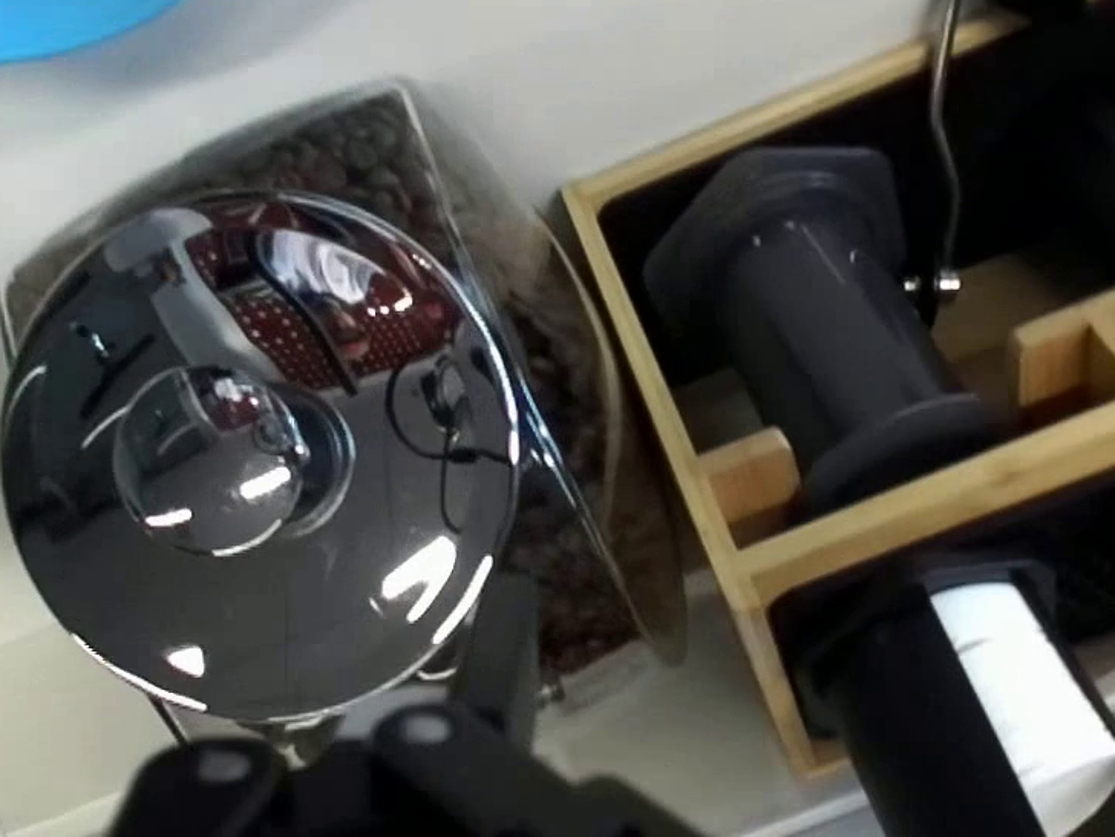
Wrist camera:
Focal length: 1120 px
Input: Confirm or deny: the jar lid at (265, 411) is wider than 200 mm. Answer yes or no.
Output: No.
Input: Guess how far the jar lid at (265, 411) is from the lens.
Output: Approx. 272 mm.
